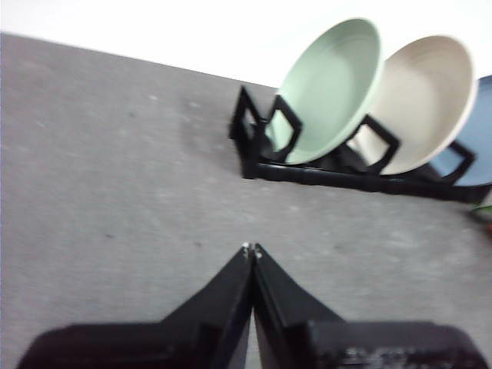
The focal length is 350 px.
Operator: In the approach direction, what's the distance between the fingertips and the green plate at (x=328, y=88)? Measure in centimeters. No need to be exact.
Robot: 38cm
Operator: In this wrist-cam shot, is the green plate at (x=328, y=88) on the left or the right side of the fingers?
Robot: right
